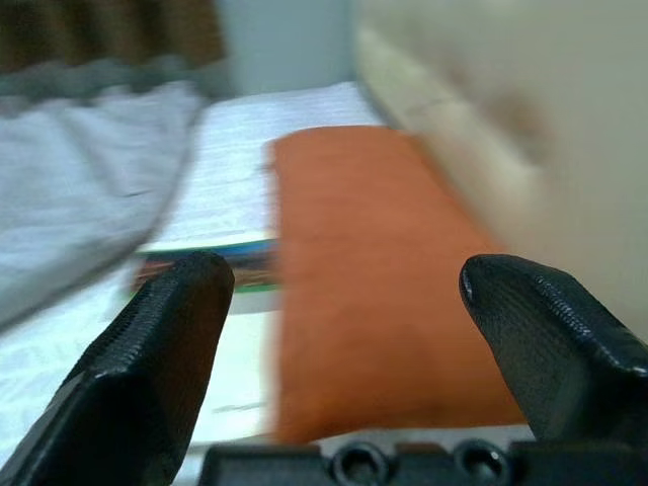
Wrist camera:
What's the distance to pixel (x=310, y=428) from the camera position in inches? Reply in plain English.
Looks like 11.0 in.
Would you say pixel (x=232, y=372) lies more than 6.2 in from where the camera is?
yep
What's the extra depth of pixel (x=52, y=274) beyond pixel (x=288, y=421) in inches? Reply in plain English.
About 7.2 in further away.
